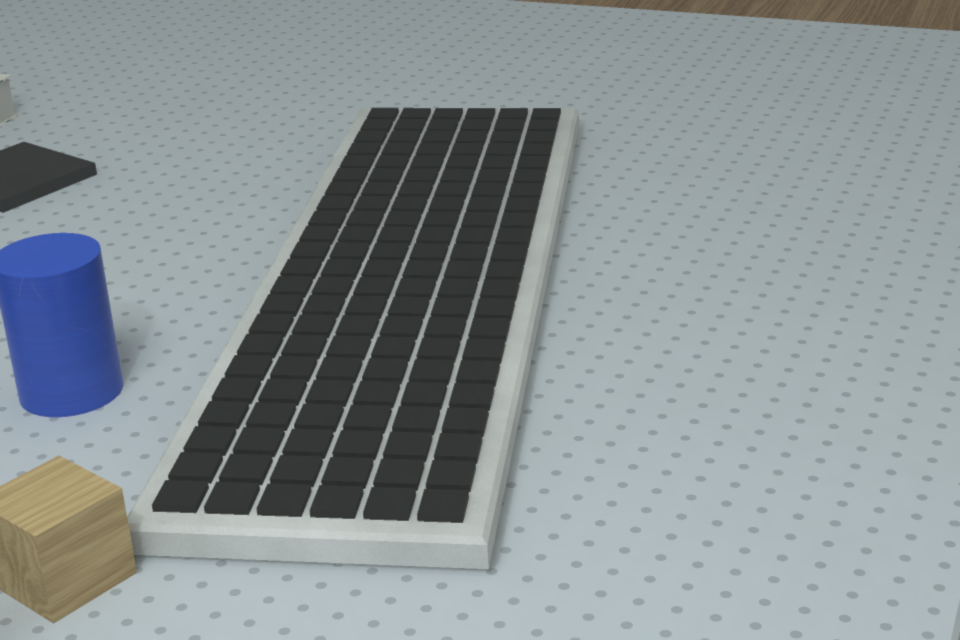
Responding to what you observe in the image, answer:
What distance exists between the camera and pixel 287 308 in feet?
2.260

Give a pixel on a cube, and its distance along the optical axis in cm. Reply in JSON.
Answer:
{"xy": [62, 538], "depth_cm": 51.7}

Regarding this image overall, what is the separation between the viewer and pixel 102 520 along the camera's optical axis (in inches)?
20.80

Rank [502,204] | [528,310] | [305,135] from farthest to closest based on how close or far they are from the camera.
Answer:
1. [305,135]
2. [502,204]
3. [528,310]

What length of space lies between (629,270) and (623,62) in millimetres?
317

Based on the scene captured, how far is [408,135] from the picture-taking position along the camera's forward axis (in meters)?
0.876

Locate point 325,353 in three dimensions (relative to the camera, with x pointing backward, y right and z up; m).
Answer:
(-0.656, -0.065, -0.014)

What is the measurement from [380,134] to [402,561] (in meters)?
0.388

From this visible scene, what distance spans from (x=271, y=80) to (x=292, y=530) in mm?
541

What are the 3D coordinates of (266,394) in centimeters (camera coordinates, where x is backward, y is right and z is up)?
(-62.1, -8.4, -2.9)

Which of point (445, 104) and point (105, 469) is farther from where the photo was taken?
point (445, 104)

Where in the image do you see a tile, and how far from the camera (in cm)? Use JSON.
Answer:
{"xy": [37, 173], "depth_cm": 87.5}

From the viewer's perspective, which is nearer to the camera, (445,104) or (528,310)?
(528,310)

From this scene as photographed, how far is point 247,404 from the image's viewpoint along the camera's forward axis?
24.22 inches

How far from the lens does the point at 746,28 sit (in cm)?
108.4

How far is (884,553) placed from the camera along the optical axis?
1.767 feet

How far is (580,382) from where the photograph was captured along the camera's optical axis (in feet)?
2.144

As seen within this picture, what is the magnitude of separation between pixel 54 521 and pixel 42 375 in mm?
136

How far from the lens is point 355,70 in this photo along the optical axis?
1039mm
